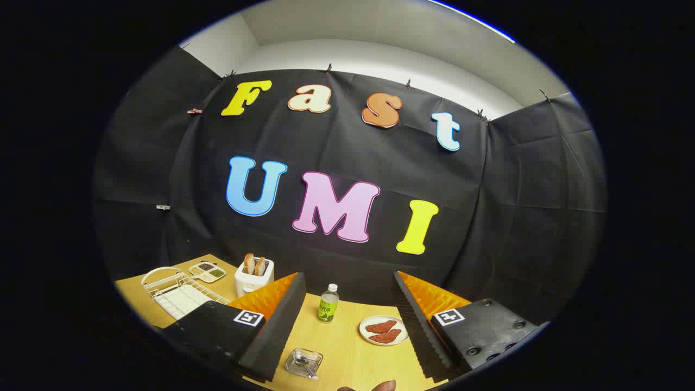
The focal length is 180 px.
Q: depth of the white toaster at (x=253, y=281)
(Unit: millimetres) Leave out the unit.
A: 459
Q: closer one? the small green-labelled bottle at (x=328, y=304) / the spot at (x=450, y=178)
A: small green-labelled bottle at (x=328, y=304)
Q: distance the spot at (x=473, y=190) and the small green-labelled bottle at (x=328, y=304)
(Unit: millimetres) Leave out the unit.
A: 930
